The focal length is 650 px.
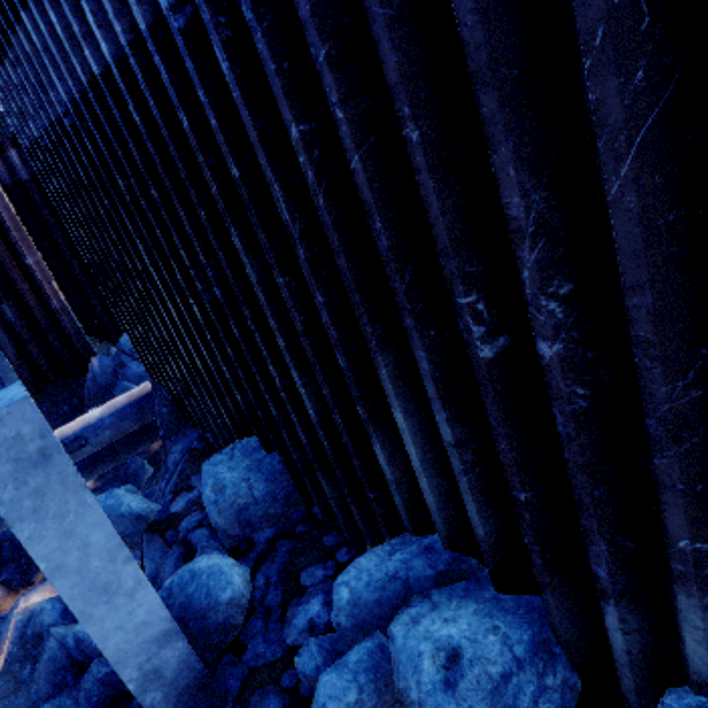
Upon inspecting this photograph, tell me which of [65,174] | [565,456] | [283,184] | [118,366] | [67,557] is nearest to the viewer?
[565,456]

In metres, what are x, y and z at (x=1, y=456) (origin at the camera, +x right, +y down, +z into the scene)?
(-2.61, 0.78, 4.86)

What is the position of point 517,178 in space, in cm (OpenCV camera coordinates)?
(63, -66, 248)

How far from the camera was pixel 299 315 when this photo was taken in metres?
4.87

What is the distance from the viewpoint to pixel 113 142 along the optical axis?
6460 mm

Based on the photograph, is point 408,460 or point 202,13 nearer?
point 202,13

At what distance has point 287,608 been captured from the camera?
6.19m

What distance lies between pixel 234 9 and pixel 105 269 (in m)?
7.29

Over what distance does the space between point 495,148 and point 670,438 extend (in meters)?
1.30

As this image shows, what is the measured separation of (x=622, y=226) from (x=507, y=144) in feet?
1.79

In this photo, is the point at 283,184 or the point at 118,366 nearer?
the point at 283,184

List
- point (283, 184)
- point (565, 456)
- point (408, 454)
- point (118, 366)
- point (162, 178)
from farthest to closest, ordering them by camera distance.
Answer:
point (118, 366), point (162, 178), point (408, 454), point (283, 184), point (565, 456)

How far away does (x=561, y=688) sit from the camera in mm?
3910

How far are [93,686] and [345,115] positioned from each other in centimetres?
720

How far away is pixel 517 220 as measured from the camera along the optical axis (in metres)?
2.57

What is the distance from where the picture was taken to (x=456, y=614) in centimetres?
424

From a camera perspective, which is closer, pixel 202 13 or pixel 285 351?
pixel 202 13

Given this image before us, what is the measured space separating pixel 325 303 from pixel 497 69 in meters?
2.27

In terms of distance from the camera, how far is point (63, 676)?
782 centimetres

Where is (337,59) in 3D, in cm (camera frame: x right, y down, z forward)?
(-7, -135, 309)

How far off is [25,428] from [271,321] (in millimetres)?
2021

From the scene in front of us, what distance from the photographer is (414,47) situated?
2.68m

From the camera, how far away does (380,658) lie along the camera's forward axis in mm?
4425
